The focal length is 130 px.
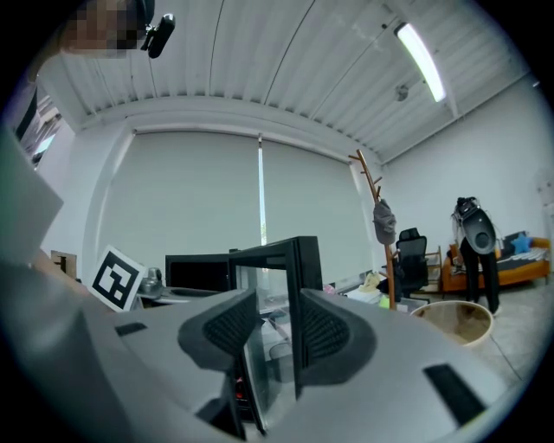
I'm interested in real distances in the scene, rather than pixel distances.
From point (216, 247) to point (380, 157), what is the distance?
11.662ft

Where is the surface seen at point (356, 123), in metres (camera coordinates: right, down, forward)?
(1.279, -1.652, 1.655)

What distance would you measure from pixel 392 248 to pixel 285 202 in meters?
2.02

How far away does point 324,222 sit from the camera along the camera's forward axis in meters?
1.62

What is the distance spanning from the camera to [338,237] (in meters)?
1.65

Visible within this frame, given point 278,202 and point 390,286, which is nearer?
point 390,286

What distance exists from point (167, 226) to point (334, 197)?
2040mm

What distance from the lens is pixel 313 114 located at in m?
1.56

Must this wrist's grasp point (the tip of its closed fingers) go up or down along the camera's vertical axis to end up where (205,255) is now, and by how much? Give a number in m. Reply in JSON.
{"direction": "down", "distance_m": 0.070}

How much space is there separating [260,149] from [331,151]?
120.0 centimetres

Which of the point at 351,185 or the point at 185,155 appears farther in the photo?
the point at 351,185

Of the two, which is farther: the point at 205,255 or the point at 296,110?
the point at 296,110

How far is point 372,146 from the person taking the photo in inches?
84.02

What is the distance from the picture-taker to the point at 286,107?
145.1 cm

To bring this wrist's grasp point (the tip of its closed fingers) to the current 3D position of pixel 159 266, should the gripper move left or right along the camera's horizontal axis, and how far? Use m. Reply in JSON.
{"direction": "left", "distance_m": 1.025}

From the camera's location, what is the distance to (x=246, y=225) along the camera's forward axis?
1253 millimetres

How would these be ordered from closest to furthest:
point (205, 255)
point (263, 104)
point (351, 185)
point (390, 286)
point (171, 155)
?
point (205, 255), point (390, 286), point (171, 155), point (263, 104), point (351, 185)

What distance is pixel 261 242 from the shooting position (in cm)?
126.7

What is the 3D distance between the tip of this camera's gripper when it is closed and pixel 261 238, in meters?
1.19

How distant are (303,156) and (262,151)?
623 mm

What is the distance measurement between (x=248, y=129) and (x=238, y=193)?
35.55 inches

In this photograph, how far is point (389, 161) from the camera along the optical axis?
7.454ft

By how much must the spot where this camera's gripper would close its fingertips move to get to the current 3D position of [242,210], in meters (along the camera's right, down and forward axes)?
(-0.349, -0.179, 1.168)

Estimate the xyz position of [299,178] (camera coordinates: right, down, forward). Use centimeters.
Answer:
(27.8, -58.3, 164.1)

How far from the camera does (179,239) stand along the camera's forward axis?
0.99 metres

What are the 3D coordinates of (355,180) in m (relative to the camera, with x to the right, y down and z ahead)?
(1.405, -0.788, 2.134)

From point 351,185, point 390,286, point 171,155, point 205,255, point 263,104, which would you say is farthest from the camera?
point 351,185
